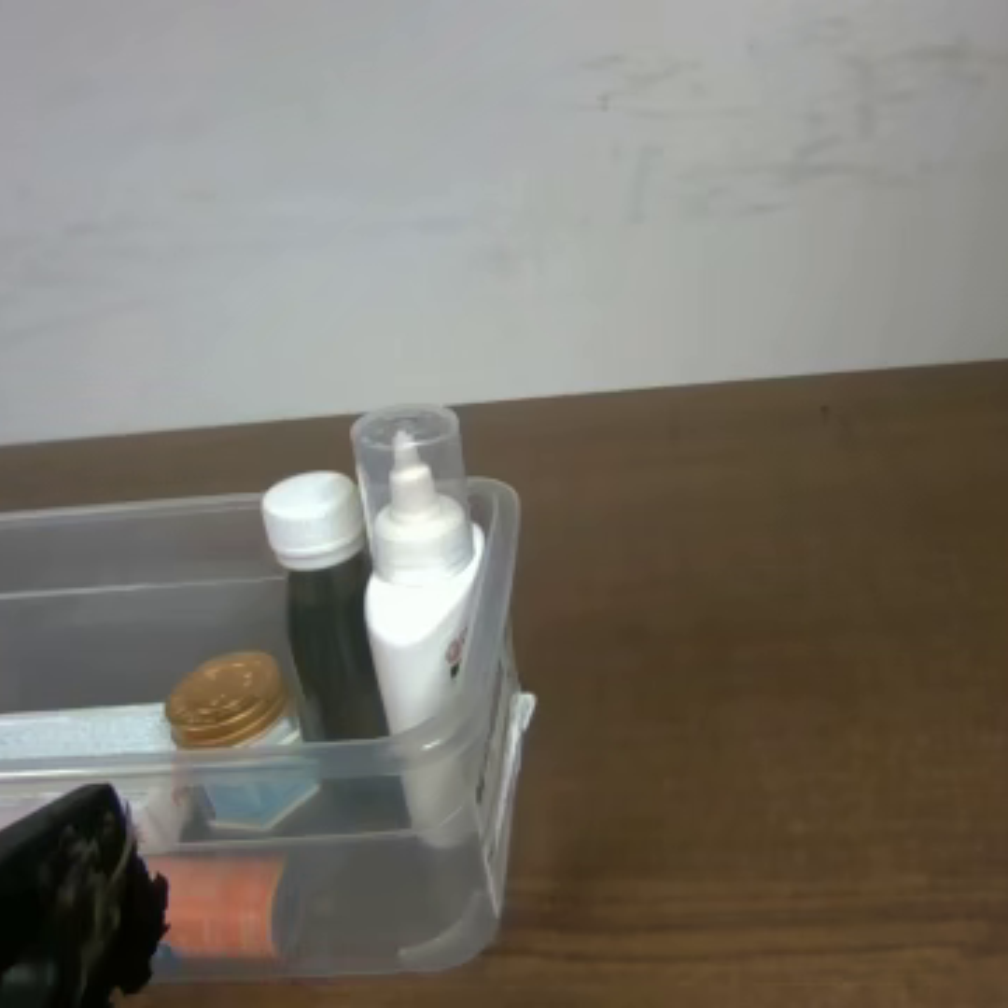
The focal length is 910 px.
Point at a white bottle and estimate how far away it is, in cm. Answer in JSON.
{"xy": [427, 536], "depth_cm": 26.1}
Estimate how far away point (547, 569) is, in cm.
44.3
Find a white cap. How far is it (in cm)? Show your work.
Location: (309, 502)
Edges: (306, 473), (319, 568)
Span in pixels = sqrt((319 - 306)**2 + (568 - 473)**2) = 96 px
Actual span ~ 3.1 cm
Depth = focal length * actual span / span in pixels = 910 * 3.1 / 96 = 29.4 cm
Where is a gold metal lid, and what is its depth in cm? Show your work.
Location: (222, 709)
Edges: (170, 719), (281, 682)
Span in pixels = sqrt((281 - 170)**2 + (719 - 682)**2) = 117 px
Actual span ~ 3.8 cm
Depth = focal length * actual span / span in pixels = 910 * 3.8 / 117 = 29.6 cm
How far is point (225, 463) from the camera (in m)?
0.592
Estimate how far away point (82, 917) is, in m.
0.079
